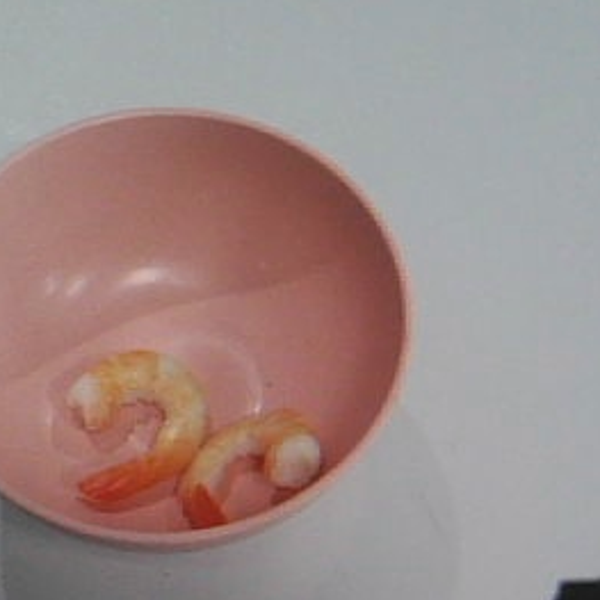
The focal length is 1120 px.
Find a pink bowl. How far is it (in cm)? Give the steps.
Pixel: (192, 236)
Opposite edges: (62, 525), (261, 127)
Size in the image = sqrt((261 - 62)^2 + (525 - 127)^2) = 445 px
Physical size: about 13.0 cm
Distance from the camera = focal length * physical size / size in the image = 1120 * 13.0 / 445 = 32.7 cm
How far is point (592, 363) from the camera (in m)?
0.367
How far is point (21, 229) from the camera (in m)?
0.333
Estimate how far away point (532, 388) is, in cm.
36.3
